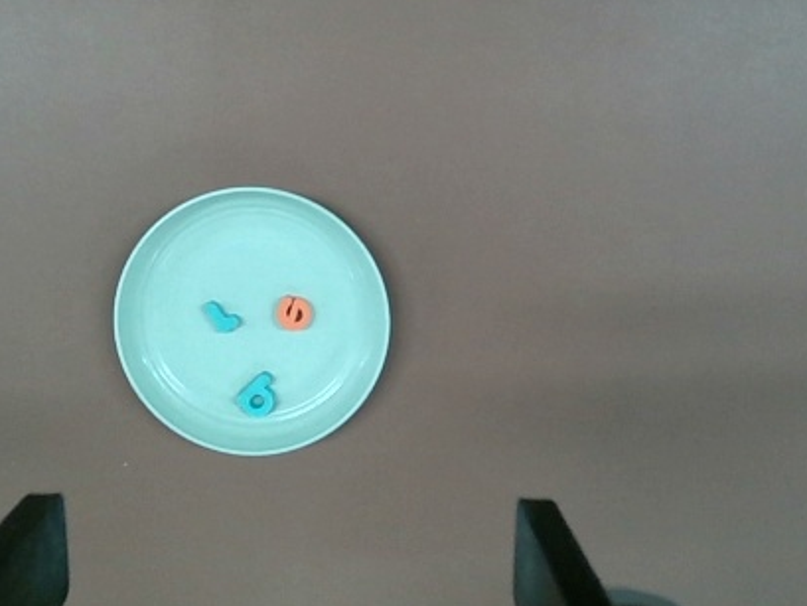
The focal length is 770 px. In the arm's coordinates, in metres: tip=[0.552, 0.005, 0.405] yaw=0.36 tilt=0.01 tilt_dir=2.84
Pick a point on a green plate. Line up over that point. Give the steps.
Green plate: pixel (304, 245)
Where the gripper would land: (333, 260)
Offset right in the image: about -0.021 m
Offset up in the image: about 0.011 m
Image right, in the arm's axes = (cos(yaw), sin(yaw)) = (cos(0.36), sin(0.36)) = (0.936, 0.352)
Image up, in the arm's axes = (-sin(yaw), cos(yaw)) = (-0.352, 0.936)
Move = offset right * image right + offset up * image up = -0.021 * (0.936, 0.352) + 0.011 * (-0.352, 0.936) = (-0.024, 0.003) m
New position = tip + move = (0.552, 0.005) + (-0.024, 0.003) = (0.528, 0.008) m
Distance to move = sqrt((-0.024)^2 + 0.003^2) = 0.024 m
Lined up before the move (within 0.02 m)? 0.024 >= 0.02, so no
